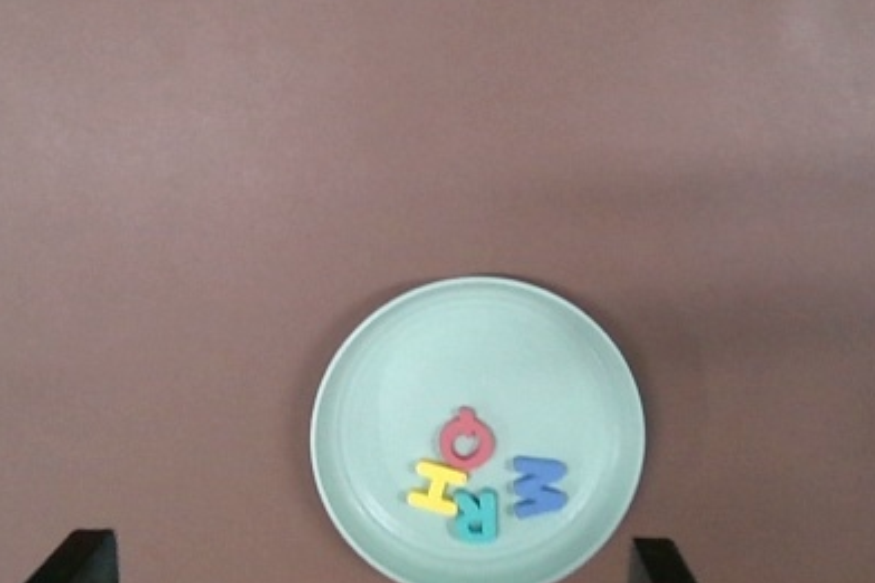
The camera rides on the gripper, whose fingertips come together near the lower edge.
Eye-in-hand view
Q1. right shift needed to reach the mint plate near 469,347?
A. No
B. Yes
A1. B

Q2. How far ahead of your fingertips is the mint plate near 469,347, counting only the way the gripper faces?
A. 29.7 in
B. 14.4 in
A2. B

